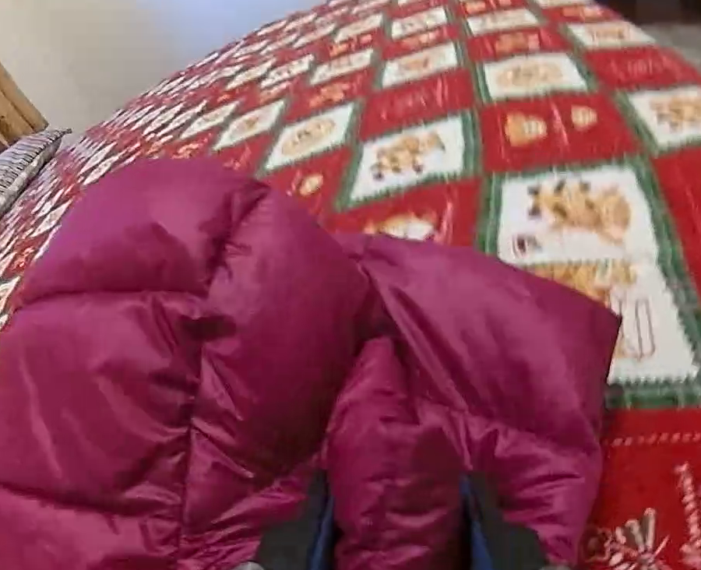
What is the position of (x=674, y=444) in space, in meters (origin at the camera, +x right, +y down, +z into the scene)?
(0.100, 0.046, 0.117)

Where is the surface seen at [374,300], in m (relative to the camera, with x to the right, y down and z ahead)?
(0.007, 0.004, 0.135)

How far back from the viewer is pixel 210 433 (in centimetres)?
10.7

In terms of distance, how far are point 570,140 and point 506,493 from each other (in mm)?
216

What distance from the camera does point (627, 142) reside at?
0.752ft

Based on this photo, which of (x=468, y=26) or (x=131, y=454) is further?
(x=468, y=26)

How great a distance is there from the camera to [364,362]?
0.409 ft

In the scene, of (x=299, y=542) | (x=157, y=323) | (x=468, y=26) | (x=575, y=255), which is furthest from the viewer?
(x=468, y=26)

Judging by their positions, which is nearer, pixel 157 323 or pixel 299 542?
pixel 299 542

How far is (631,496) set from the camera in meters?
0.113

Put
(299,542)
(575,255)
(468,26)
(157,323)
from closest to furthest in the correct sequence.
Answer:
(299,542) → (157,323) → (575,255) → (468,26)

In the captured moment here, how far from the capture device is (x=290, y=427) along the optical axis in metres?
0.113

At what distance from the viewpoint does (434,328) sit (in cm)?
12.8

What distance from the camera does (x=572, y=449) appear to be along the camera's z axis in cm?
10.9

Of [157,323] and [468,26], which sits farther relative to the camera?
[468,26]

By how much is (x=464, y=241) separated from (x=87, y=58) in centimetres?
251.7

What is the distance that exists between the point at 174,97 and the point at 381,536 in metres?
1.058

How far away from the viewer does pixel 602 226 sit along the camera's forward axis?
0.636ft

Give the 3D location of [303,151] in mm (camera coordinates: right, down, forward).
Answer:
(-40, -110, 381)

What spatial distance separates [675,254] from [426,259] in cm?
11.3

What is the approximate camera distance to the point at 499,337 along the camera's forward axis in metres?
0.122

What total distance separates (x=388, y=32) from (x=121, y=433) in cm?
61.2

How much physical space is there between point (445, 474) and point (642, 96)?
0.941 feet
